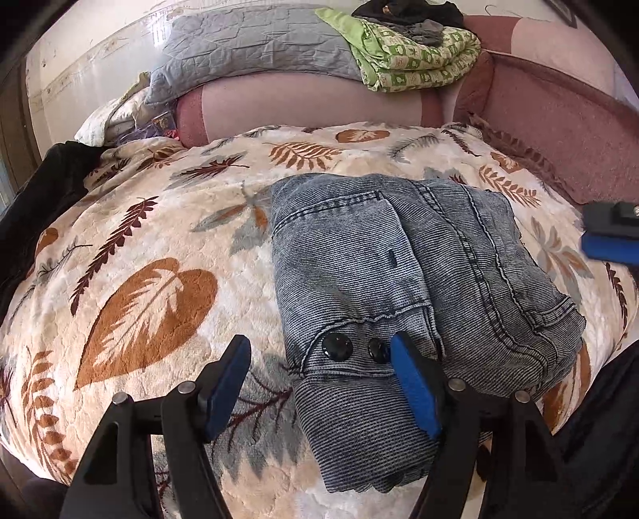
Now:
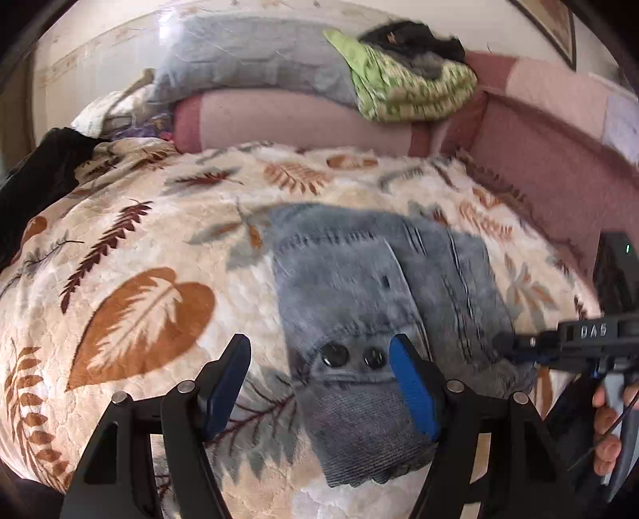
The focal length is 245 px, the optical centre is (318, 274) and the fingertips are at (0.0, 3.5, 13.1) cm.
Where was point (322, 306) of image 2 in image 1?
[321, 289]
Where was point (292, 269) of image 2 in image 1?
[288, 248]
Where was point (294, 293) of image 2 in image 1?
[291, 274]
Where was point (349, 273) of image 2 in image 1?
[351, 250]
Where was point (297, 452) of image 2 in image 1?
[302, 449]
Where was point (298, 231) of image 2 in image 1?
[295, 205]
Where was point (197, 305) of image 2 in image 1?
[199, 292]
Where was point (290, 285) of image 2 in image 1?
[286, 266]
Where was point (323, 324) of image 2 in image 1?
[322, 310]
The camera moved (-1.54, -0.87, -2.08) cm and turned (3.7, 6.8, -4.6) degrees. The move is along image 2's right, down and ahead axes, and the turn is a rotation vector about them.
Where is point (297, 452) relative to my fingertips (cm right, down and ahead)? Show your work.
Same point in image 1: (302, 449)
Lens distortion: significant, but it mostly cancels in the depth
With the camera's turn undone = (302, 449) rotated by (-3.7, -6.8, 4.6) degrees = (255, 475)
Disparity in x = 255 - 297 = -42 px
Pixels from centre = 255 - 318 = -63 px
Depth = (focal length * move right - pixels from centre * move ahead) / disparity = (245 * (-1.54) - (-63) * (-2.08)) / (-42) = (-377.3 - 131.04) / (-42) = -508.34 / (-42) = 12.1 cm
Right of the camera ≈ -1.3 cm
Down from the camera ≈ 10.9 cm
Offset = (right, down, depth) - fingertips = (-1.3, 10.9, 12.1) - (0.0, 3.5, 13.1) = (-1.3, 7.4, -1.0) cm
Between the fingers? no
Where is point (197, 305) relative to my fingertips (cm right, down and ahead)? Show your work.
Same point in image 1: (199, 292)
Lens distortion: small
With the camera's turn undone = (199, 292) rotated by (-3.7, -6.8, 4.6) degrees = (158, 298)
Disparity in x = 158 - 197 = -39 px
Pixels from centre = 158 - 318 = -160 px
Depth = (focal length * move right - pixels from centre * move ahead) / disparity = (245 * (-1.54) - (-160) * (-2.08)) / (-39) = (-377.3 - 332.8) / (-39) = -710.1 / (-39) = 18.2 cm
Right of the camera ≈ -9.8 cm
Down from the camera ≈ 2.5 cm
Offset = (right, down, depth) - fingertips = (-9.8, 2.5, 18.2) - (0.0, 3.5, 13.1) = (-9.8, -1.0, 5.1) cm
Between the fingers? no
